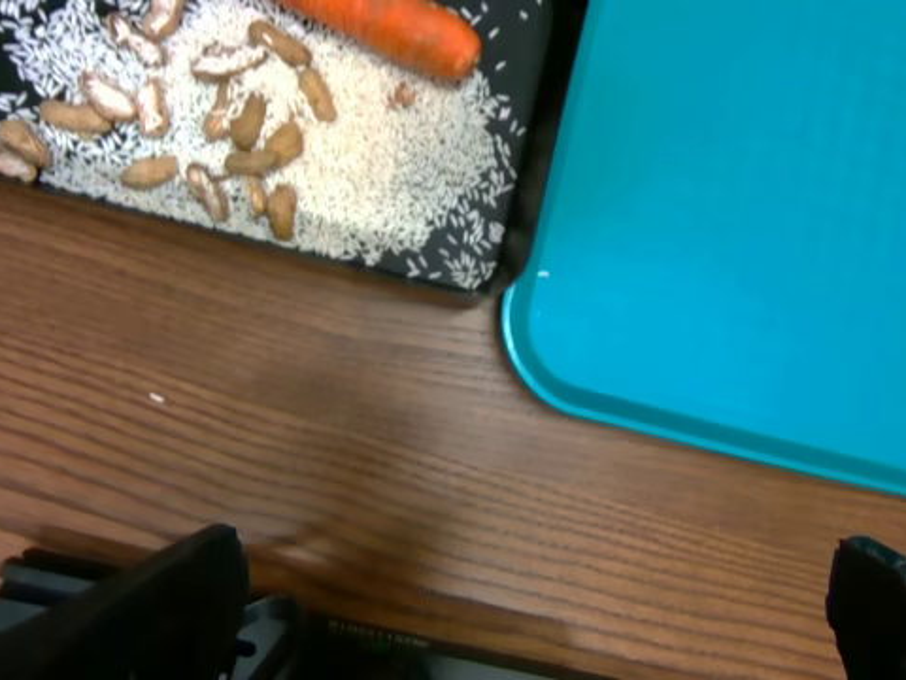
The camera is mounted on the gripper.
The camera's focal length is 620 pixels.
how far do I still have to push forward to be even with the teal tray near x=771, y=301
Measure in millimeters.
240
Is the target, the teal tray near x=771, y=301, left or right of where the fingers are?
right
